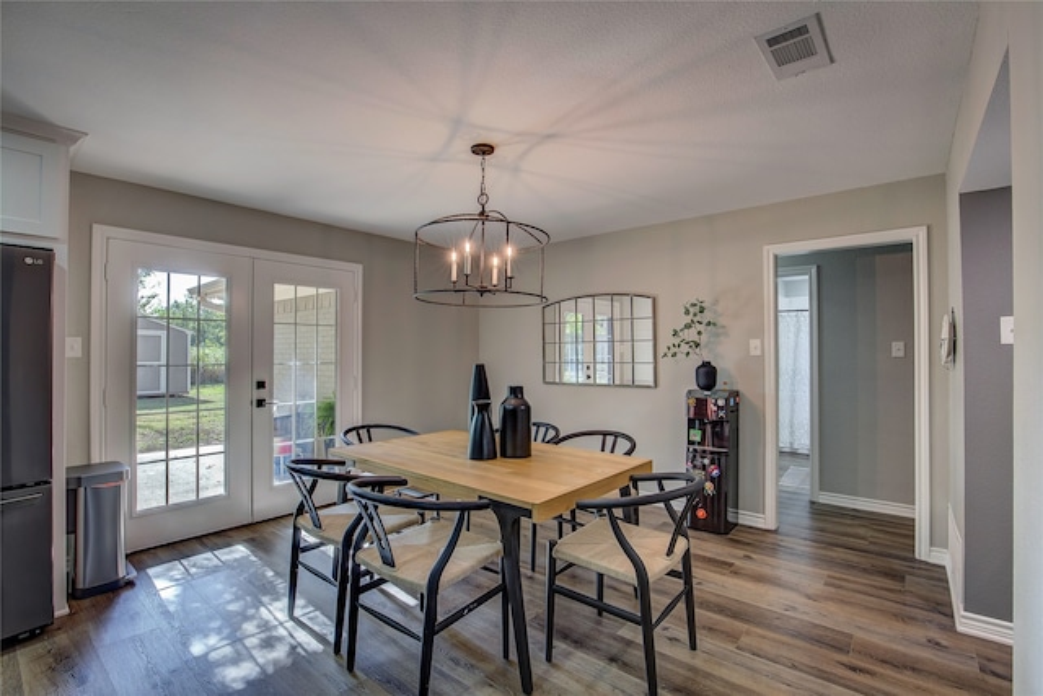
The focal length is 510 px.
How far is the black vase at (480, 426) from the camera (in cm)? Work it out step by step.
Edges: (482, 399), (482, 461)
Real size ≈ 31.3 cm
Size in the image = 461 − 399 = 62 px
Depth = focal length × real size ÷ size in the image = 510 × 31.3 ÷ 62 = 257.5 cm
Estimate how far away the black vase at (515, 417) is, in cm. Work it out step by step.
Edges: (515, 385), (515, 458)
Real size ≈ 38.1 cm
Size in the image = 458 − 385 = 73 px
Depth = focal length × real size ÷ size in the image = 510 × 38.1 ÷ 73 = 266.2 cm
